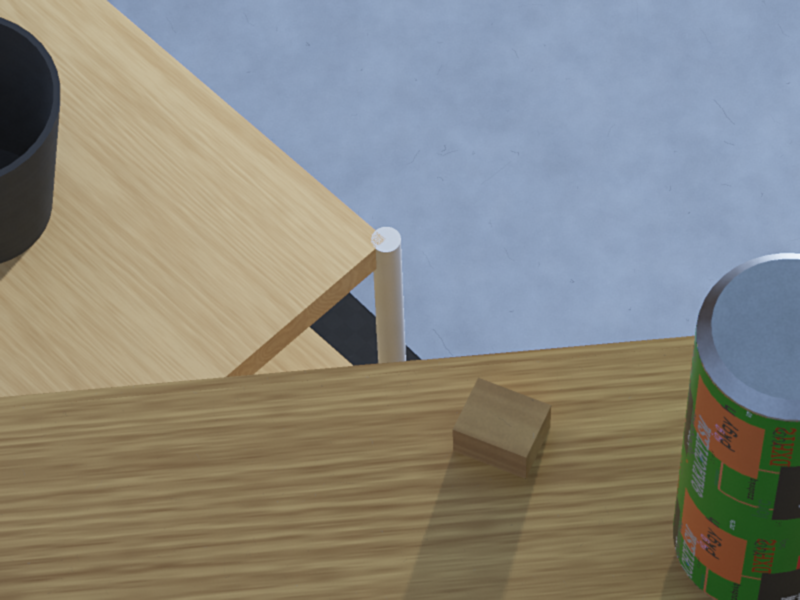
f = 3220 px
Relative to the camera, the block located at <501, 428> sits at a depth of 1.01 m.
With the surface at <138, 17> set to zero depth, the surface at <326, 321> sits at -0.92 m.
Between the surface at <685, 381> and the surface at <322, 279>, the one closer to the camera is the surface at <685, 381>.
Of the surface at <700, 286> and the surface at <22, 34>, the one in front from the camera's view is the surface at <22, 34>.
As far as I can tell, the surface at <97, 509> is 1.02 m from the camera.
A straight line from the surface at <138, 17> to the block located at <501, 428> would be 1.70 m long.
